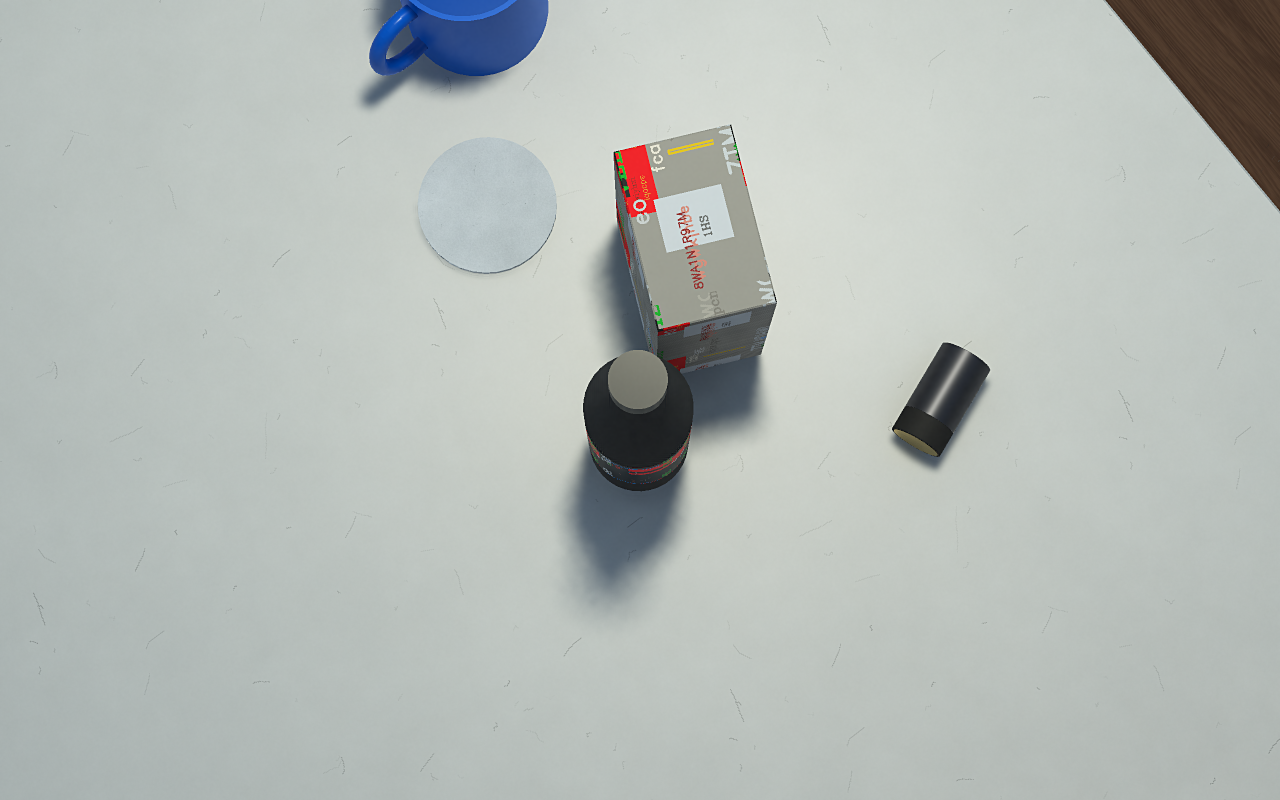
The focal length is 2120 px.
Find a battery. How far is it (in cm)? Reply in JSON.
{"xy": [941, 399], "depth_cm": 125.2}
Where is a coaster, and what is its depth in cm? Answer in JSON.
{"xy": [487, 205], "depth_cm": 130.0}
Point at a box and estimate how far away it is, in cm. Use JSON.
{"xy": [694, 249], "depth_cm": 113.6}
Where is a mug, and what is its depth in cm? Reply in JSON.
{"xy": [462, 36], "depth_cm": 124.2}
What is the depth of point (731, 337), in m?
1.204
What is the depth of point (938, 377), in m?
1.256
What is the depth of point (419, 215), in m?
1.299
